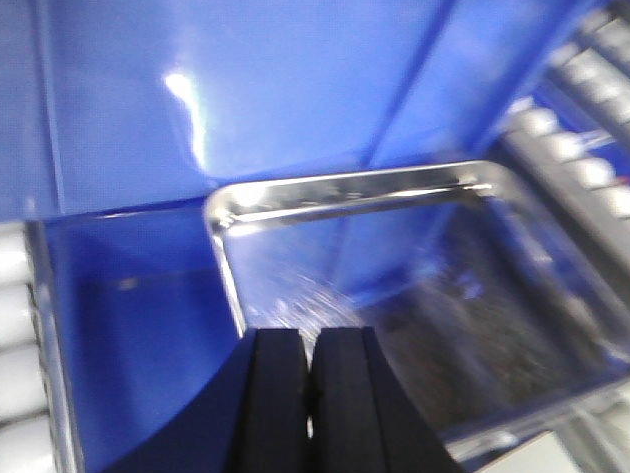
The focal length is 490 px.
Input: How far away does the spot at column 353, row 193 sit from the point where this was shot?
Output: Maybe 351mm.
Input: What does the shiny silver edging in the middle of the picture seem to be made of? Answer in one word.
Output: Metal
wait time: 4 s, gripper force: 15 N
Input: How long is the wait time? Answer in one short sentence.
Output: The wait time is 4 seconds.
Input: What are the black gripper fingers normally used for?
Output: Grasping and holding objects
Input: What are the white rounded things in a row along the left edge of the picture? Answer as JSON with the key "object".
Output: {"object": "rollers"}
